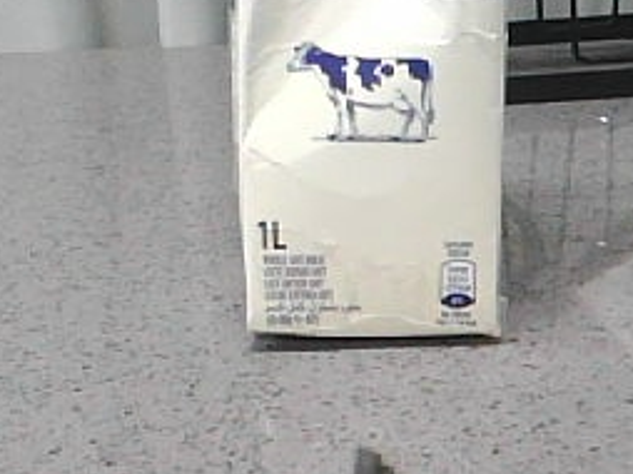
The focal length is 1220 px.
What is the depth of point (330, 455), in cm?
30.6
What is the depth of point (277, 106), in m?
0.331
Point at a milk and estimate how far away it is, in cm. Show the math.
Pixel: (372, 43)
Edges: (233, 41), (504, 41)
Span in pixels = 504 - 233 = 271 px
Real span: about 7.2 cm
Distance from the camera = focal length * real span / span in pixels = 1220 * 7.2 / 271 = 32.4 cm
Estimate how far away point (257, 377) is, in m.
0.346
